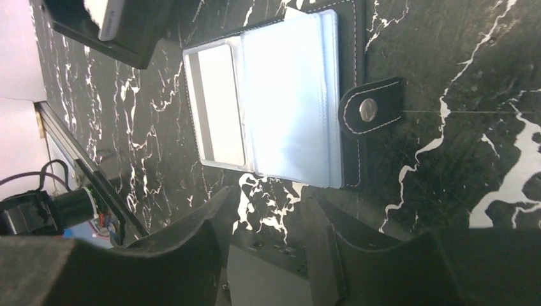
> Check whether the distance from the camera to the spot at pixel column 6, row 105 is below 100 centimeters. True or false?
true
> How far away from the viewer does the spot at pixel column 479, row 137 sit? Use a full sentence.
From the lens, the spot at pixel column 479, row 137 is about 12 centimeters away.
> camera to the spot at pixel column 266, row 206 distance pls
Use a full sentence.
The distance between the lens and the spot at pixel column 266, row 206 is 22 centimeters.
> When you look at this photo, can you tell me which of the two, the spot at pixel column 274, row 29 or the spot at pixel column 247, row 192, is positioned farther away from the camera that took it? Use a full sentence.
Between the spot at pixel column 274, row 29 and the spot at pixel column 247, row 192, the more distant from the lens is the spot at pixel column 247, row 192.
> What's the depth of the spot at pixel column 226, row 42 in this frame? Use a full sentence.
The depth at the spot at pixel column 226, row 42 is 19 centimeters.
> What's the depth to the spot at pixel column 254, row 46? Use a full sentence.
Seen from the camera, the spot at pixel column 254, row 46 lies at a depth of 17 centimeters.
